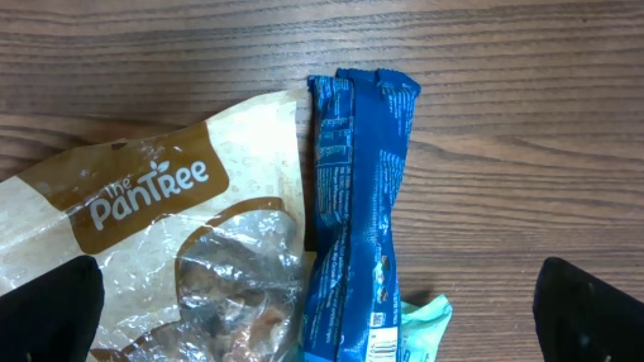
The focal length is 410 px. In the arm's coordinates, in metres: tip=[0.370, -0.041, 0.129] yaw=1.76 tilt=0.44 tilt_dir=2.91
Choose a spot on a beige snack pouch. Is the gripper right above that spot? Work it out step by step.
Beige snack pouch: at (175, 204)
Spot straight below the gripper: (269, 192)
Gap right in the picture ≈ -0.043 m
Gap up in the picture ≈ -0.003 m
Picture right, in the arm's axes = (cos(yaw), sin(yaw)) = (cos(1.76), sin(1.76)) = (-0.188, 0.982)
Picture up, in the arm's axes = (-sin(yaw), cos(yaw)) = (-0.982, -0.188)
Move = gap right × picture right + gap up × picture up = -0.043 × (-0.188, 0.982) + (-0.003) × (-0.982, -0.188) = (0.011, -0.042) m
Target = tip + move = (0.370, -0.041) + (0.011, -0.042) = (0.381, -0.083) m
Length of the move = √(0.011² + (-0.042)²) = 0.043 m
Lined up (within 0.02 m)? 0.043 ≥ 0.02, so no
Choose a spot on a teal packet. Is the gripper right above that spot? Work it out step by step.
Teal packet: at (425, 322)
Spot straight below the gripper: (269, 192)
Gap right in the picture ≈ 0.091 m
Gap up in the picture ≈ -0.079 m
Picture right, in the arm's axes = (cos(yaw), sin(yaw)) = (cos(1.76), sin(1.76)) = (-0.188, 0.982)
Picture up, in the arm's axes = (-sin(yaw), cos(yaw)) = (-0.982, -0.188)
Move = gap right × picture right + gap up × picture up = 0.091 × (-0.188, 0.982) + (-0.079) × (-0.982, -0.188) = (0.060, 0.104) m
Target = tip + move = (0.370, -0.041) + (0.060, 0.104) = (0.430, 0.063) m
Length of the move = √(0.060² + 0.104²) = 0.120 m
Lined up (within 0.02 m)? 0.120 ≥ 0.02, so no
